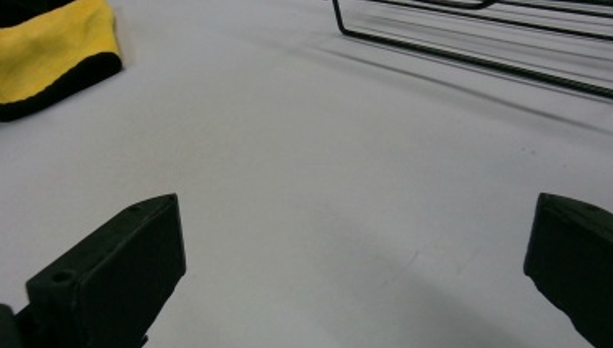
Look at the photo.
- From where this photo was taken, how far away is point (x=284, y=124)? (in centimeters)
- Close to 23.4 centimeters.
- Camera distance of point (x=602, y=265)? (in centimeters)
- Its depth is about 6.6 centimeters.
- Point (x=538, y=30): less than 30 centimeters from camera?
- Yes
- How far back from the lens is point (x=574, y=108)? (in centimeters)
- Roughly 18.0 centimeters from the viewpoint.
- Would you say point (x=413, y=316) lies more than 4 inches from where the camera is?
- Yes
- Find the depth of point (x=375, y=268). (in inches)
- 6.0 inches from the camera.
